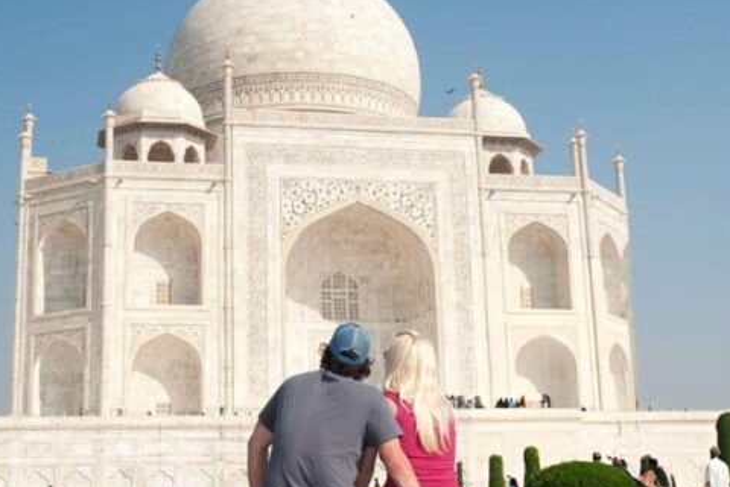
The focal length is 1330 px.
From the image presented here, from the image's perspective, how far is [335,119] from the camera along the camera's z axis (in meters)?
27.3

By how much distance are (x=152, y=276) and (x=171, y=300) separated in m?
0.60

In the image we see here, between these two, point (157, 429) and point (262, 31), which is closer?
point (157, 429)

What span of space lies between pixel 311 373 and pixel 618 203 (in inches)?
1026

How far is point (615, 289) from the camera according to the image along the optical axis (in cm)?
2947

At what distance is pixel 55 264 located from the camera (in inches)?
1031

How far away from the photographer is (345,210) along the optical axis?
27.0 metres

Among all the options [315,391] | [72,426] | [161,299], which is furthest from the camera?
[161,299]

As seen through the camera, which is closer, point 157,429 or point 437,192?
point 157,429

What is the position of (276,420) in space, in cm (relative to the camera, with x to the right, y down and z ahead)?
(-28, 55, 419)

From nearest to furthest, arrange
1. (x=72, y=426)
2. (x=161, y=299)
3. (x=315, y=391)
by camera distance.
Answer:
(x=315, y=391) < (x=72, y=426) < (x=161, y=299)

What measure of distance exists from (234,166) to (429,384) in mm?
21688

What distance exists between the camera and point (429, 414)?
15.4ft

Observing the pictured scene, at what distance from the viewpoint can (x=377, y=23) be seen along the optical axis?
1249 inches

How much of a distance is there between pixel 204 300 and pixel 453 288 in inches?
196

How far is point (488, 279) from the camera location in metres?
26.7

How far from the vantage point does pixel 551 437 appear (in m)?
23.2

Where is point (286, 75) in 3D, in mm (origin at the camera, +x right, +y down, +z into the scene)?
(-1775, -3806, 29925)

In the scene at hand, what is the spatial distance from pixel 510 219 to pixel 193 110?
283 inches

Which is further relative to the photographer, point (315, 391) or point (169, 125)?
point (169, 125)

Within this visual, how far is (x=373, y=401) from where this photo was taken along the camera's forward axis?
4.12m

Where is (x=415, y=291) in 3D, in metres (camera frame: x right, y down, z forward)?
(1.05, 0.98, 27.75)

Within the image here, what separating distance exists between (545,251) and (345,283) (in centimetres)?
427
